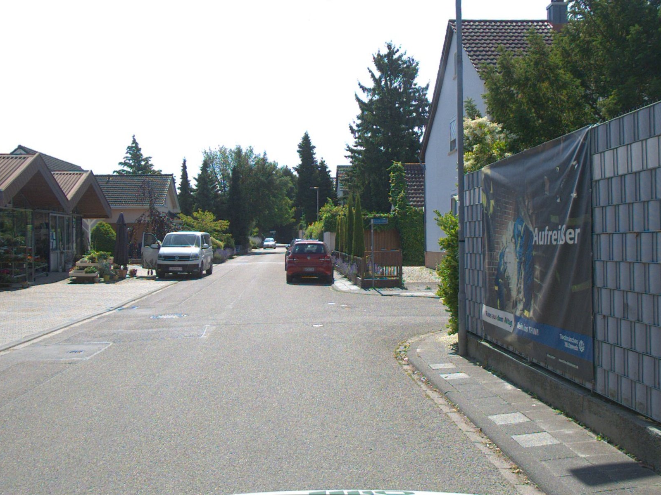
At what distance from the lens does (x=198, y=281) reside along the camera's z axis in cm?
2632

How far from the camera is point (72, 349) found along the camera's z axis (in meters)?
10.2

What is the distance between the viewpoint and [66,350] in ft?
33.4

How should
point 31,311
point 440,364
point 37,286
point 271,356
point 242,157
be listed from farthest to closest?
point 242,157 > point 37,286 > point 31,311 > point 271,356 > point 440,364

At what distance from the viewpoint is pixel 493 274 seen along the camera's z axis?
7.94 m

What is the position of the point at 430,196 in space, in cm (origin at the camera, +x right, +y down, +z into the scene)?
(456, -220, 3051)

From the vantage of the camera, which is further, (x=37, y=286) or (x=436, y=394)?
(x=37, y=286)

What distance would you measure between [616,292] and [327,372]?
12.3 feet

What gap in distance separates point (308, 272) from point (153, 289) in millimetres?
5556

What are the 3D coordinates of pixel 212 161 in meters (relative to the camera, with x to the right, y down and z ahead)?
(-13.16, -9.14, 73.97)

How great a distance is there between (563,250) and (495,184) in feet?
7.05

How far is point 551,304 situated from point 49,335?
928cm

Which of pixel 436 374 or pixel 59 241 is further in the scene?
pixel 59 241

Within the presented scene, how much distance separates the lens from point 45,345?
35.1ft

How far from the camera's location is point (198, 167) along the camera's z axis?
244ft

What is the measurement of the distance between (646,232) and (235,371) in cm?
499

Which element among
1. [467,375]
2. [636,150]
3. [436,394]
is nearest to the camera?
[636,150]

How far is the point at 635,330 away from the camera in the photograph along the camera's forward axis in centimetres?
480

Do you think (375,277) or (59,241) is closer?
(375,277)

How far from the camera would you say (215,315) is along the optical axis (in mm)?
14123

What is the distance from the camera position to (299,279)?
26368mm

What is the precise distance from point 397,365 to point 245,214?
6358cm

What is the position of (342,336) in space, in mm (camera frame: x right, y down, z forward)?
(186, 1367, 10733)
